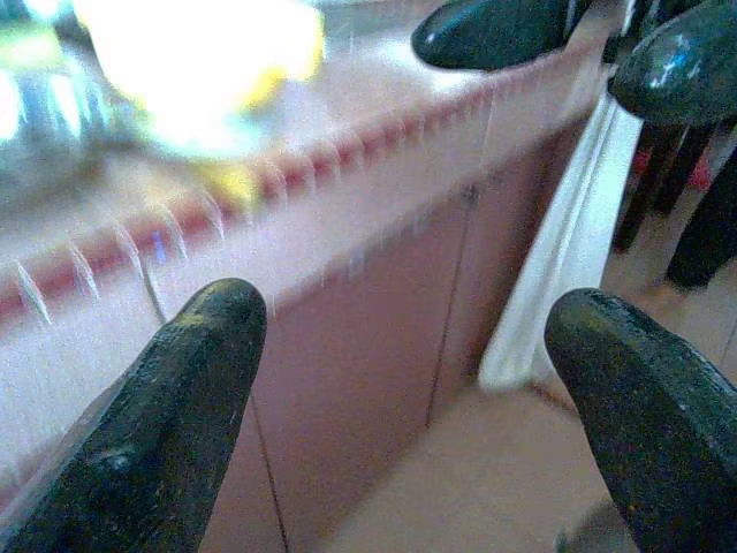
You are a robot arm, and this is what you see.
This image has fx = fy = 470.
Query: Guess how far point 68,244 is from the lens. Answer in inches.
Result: 7.3 in
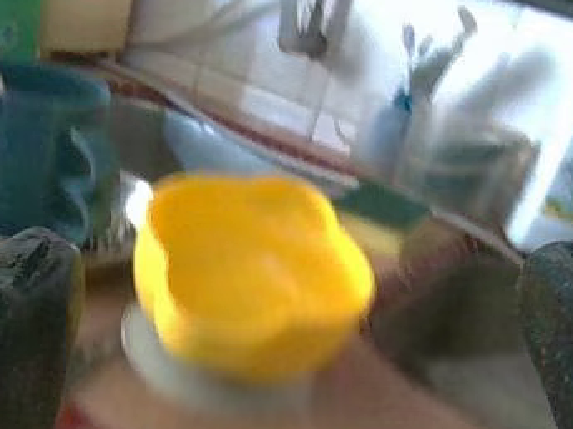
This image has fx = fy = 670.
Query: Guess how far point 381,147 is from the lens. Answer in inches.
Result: 27.4 in
